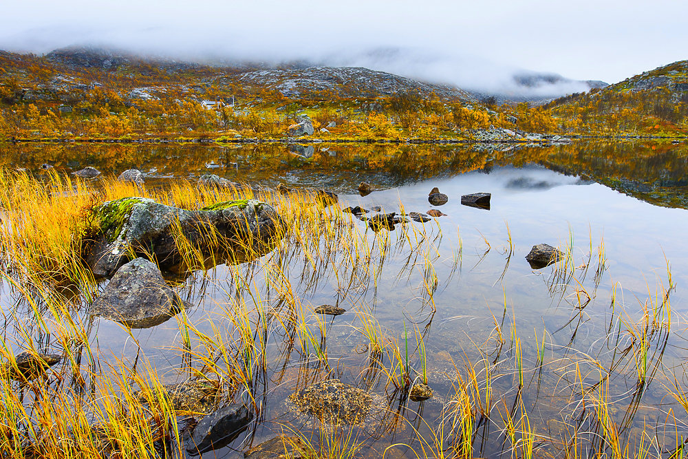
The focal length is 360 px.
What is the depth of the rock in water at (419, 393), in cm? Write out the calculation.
Opposite edges: (409, 392), (433, 392)
Physical span ≈ 24.6 cm
Apparent span = 433 − 409 = 24 px
Depth = focal length × physical span / apparent span = 360 × 24.6 / 24 = 369.0 cm
